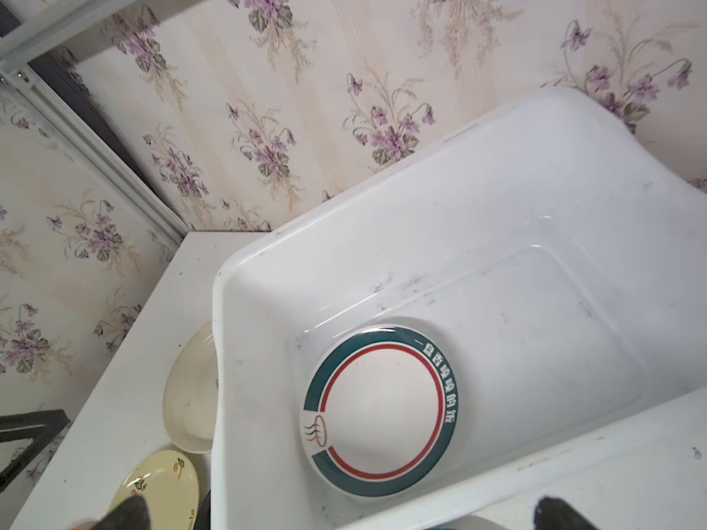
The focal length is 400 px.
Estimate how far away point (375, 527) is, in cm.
25.0
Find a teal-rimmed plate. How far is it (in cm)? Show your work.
Location: (380, 396)
Edges: (342, 490), (417, 332)
Size in pixels = sqrt((417 - 342)^2 + (490 - 332)^2) = 175 px
Physical size ≈ 17.7 cm
Depth = focal length * physical size / size in pixels = 400 * 17.7 / 175 = 40.5 cm
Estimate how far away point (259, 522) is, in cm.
31.7
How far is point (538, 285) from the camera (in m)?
0.446
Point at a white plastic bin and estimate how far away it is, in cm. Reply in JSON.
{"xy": [615, 306], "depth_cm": 39.8}
